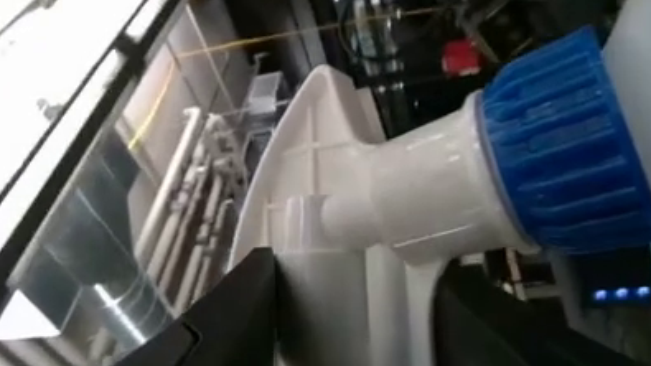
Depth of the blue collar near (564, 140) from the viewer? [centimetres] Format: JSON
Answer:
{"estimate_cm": 8}
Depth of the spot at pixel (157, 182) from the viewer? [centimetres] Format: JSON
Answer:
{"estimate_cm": 349}
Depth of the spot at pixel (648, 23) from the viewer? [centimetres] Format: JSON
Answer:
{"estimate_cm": 8}
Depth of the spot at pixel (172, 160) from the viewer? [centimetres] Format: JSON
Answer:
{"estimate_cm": 371}
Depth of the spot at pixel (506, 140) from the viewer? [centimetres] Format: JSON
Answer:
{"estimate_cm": 8}
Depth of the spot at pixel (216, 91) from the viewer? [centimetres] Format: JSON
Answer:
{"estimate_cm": 452}
